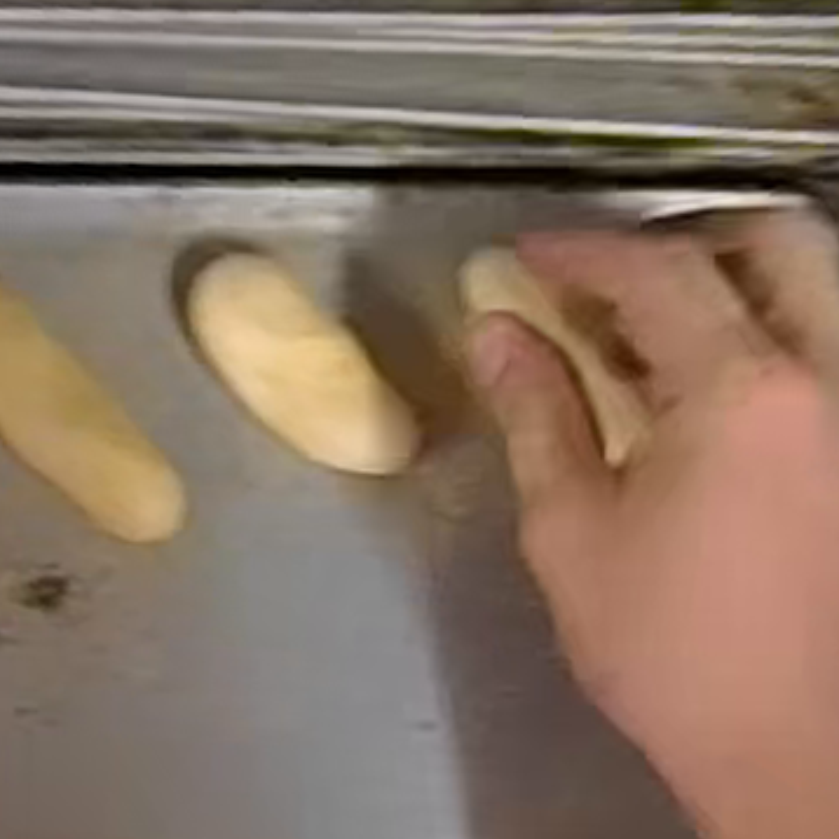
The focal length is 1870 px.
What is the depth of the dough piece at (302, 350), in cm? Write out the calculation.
Endpoints: (197, 269), (399, 473)
Actual size: about 7.8 cm
Apparent size = sqrt((399 - 197)^2 + (473 - 269)^2) = 287 px
Distance from the camera = focal length * actual size / apparent size = 1870 * 7.8 / 287 = 50.8 cm
